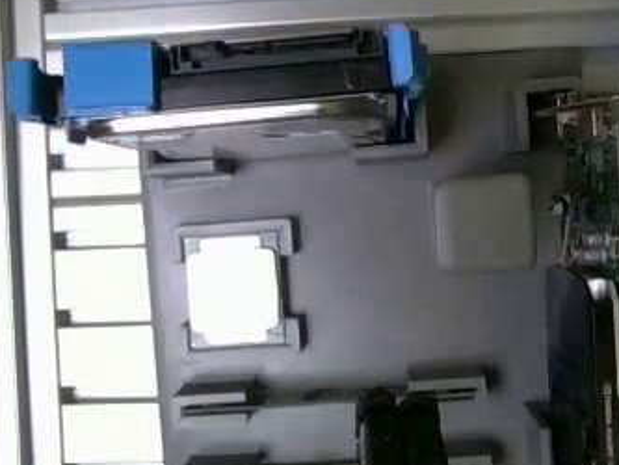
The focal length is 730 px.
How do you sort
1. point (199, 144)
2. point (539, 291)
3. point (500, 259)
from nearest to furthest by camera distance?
point (500, 259) → point (199, 144) → point (539, 291)

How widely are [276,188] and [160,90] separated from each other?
148 millimetres

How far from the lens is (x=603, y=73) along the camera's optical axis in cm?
34.3

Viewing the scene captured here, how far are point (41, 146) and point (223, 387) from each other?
154 millimetres

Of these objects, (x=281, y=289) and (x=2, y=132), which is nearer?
(x=281, y=289)

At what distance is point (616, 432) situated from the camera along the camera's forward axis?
0.273 metres

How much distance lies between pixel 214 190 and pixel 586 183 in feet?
0.564

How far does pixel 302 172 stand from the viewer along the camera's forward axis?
13.91 inches

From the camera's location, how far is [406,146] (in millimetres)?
312

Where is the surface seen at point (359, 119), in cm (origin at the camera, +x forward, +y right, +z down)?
(22.2, 1.5, -3.4)

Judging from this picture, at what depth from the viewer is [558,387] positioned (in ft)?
1.023

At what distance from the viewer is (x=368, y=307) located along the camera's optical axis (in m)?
0.352

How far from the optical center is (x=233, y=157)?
328 mm

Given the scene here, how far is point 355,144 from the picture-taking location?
12.09 inches

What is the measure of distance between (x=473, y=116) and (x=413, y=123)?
4.9 cm

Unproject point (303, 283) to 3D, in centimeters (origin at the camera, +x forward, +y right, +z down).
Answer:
(35.5, -0.2, 2.5)

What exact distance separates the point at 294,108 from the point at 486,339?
185 mm

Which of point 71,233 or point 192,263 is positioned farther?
point 71,233

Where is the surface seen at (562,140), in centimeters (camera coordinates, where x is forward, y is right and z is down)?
(29.9, 10.5, -3.8)

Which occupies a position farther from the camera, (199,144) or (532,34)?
(532,34)

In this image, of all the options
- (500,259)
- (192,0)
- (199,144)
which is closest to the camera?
(500,259)

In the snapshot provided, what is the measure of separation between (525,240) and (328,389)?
0.171 meters

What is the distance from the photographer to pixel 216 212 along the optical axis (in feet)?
1.176
